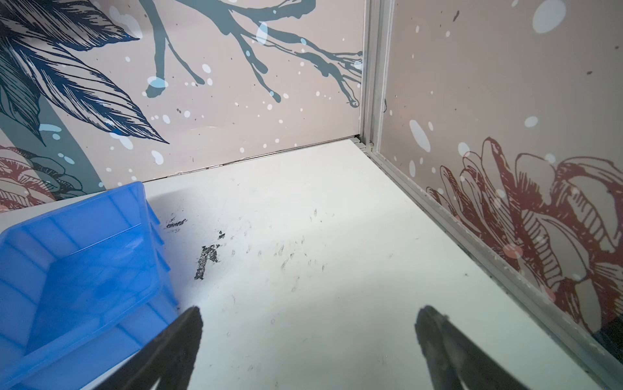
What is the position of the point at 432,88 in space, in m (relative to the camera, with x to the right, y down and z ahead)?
(0.184, -0.145, 0.330)

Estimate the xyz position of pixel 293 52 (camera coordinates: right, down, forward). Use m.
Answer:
(-0.032, -0.246, 0.413)

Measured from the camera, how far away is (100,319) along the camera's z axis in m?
0.15

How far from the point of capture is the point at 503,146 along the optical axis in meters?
0.25

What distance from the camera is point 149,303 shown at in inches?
6.79

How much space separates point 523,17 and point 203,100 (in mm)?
457

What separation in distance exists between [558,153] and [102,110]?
63.3 centimetres

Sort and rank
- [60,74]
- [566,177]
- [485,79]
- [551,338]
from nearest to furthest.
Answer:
[551,338] < [566,177] < [485,79] < [60,74]

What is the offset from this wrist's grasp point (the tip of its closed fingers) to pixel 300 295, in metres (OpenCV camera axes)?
(-0.009, 0.047, 0.125)

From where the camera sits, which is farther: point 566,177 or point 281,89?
point 281,89

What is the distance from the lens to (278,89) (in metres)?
0.44

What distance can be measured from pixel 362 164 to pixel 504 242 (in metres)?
0.22

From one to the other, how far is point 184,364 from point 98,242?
314mm

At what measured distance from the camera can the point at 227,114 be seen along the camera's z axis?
440 millimetres

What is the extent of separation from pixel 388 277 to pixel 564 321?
181mm

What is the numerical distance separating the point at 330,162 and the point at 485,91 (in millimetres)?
235

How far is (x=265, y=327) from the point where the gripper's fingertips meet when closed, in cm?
13.0

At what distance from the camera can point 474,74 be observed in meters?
0.26

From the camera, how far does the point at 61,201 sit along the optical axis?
385mm

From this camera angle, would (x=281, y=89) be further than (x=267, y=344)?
Yes

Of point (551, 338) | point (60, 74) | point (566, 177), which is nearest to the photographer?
point (551, 338)

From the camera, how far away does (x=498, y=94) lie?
24.0 centimetres

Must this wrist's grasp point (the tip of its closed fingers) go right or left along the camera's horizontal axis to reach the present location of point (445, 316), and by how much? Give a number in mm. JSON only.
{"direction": "right", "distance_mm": 122}

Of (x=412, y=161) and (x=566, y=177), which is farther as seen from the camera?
(x=412, y=161)

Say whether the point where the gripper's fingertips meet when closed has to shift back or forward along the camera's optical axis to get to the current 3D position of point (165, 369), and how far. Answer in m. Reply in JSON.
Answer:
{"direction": "back", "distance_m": 0.023}

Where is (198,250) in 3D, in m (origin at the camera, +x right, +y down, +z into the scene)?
(-0.140, 0.068, 0.274)

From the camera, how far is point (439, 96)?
0.32 m
